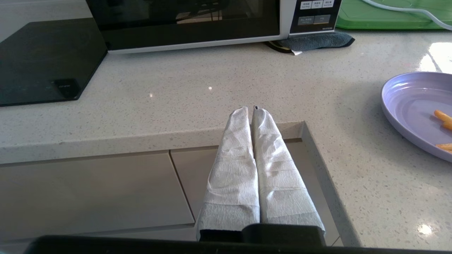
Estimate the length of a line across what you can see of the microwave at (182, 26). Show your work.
Actual span ≈ 48.3 cm
Endpoints: (97, 26), (334, 26)
Span in the image = 334 - 97 = 237 px
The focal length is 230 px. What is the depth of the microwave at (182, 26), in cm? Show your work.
Distance = focal length × actual span / span in the image = 230 × 48.3 / 237 = 46.9 cm
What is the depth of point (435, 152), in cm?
27.2
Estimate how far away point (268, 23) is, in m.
0.461
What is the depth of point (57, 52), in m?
0.542
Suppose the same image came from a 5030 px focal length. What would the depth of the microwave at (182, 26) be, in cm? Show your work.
Distance = focal length × actual span / span in the image = 5030 × 48.3 / 237 = 1025.1 cm
